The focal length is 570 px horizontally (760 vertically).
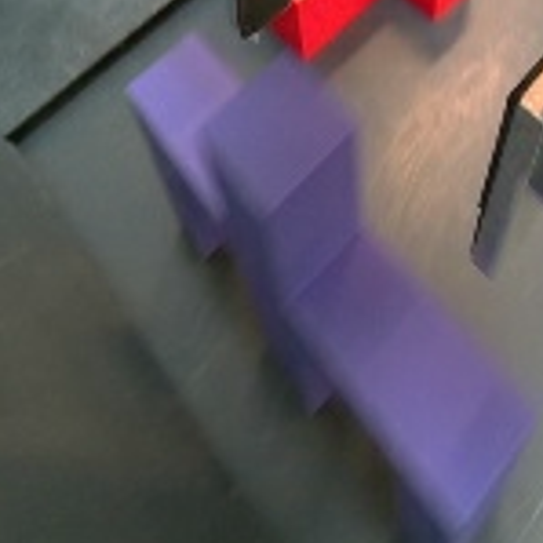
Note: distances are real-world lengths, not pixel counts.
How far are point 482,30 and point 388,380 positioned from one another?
0.632 feet

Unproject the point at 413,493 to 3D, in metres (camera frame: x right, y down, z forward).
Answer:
(0.038, 0.044, 0.150)

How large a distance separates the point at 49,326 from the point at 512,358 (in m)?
0.173

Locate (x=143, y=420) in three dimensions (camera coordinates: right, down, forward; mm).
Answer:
(-44, 39, 207)

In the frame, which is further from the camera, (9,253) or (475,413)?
(9,253)

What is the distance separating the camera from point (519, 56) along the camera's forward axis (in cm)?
27.0

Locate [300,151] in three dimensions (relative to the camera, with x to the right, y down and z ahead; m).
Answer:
(0.007, -0.023, 0.141)

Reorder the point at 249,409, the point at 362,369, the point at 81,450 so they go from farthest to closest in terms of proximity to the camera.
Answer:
the point at 249,409 > the point at 81,450 > the point at 362,369

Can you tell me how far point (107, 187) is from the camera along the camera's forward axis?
28.2 cm

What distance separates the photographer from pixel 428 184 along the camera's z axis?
0.822 feet

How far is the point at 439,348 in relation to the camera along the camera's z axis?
0.150 metres

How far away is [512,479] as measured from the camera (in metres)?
0.198

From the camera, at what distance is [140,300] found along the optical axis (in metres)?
0.254

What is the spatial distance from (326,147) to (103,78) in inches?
8.19

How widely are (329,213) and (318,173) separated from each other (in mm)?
14

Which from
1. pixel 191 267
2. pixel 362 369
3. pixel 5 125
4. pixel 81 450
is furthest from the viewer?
pixel 5 125

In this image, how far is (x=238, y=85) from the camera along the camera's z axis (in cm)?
20.0

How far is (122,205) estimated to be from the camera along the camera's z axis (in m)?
0.276

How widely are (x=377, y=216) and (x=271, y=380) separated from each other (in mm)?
71

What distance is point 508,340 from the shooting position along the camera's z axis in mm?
217

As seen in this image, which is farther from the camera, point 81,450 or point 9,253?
point 9,253

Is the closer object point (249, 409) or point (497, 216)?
point (497, 216)
